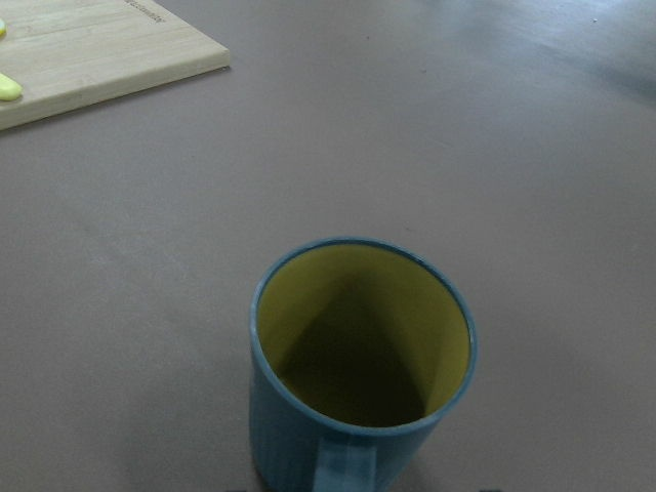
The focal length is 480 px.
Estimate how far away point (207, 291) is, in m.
0.287
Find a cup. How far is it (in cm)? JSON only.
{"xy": [318, 422], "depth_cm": 14.3}
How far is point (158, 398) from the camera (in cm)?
23.7
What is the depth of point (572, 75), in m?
0.609
